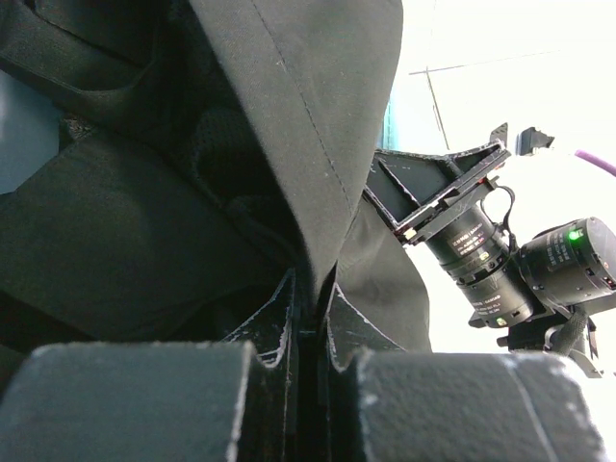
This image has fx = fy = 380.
Input: Would you say the black garment at column 289, row 115 or point column 576, row 294 is farther from the camera?
A. point column 576, row 294
B. the black garment at column 289, row 115
Output: A
Input: Who's closer to the camera, point column 198, row 410 or point column 318, row 199?
A. point column 198, row 410
B. point column 318, row 199
Output: A
Input: Point column 22, row 65 — depth?
A. 14 centimeters
B. 8 centimeters
Output: A
Input: Along the viewing direction, how far away is point column 496, row 117?
A. 14 centimeters
B. 30 centimeters
C. 64 centimeters
Output: C
Input: Tell me the distance between the camera and point column 94, row 306.
A. 22 centimeters
B. 14 centimeters
Output: B
Input: Need depth of point column 316, row 288 from the camera.
A. 11 centimeters
B. 7 centimeters
C. 5 centimeters
Output: A
Input: How far is the black garment at column 289, row 115 to point column 318, row 199?
A. 3 centimeters
B. 1 centimeter
C. 6 centimeters
Output: A
